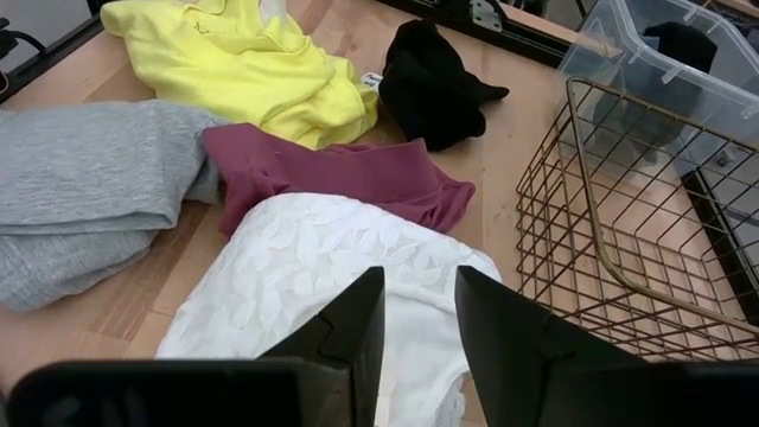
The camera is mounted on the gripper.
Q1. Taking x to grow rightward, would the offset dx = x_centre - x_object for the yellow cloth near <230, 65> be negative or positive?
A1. Positive

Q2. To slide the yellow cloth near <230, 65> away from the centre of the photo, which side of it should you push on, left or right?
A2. Right

